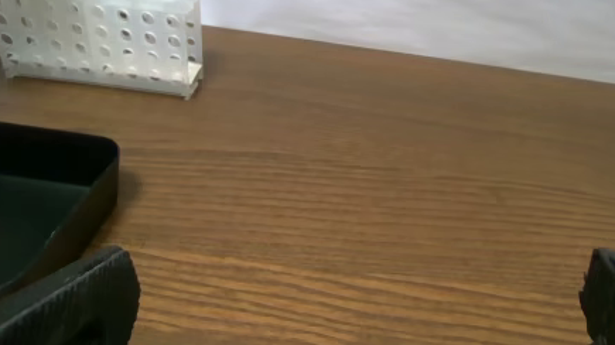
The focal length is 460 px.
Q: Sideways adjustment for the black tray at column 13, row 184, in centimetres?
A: 25.9 centimeters left.
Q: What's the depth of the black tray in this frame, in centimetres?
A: Roughly 32.5 centimeters.
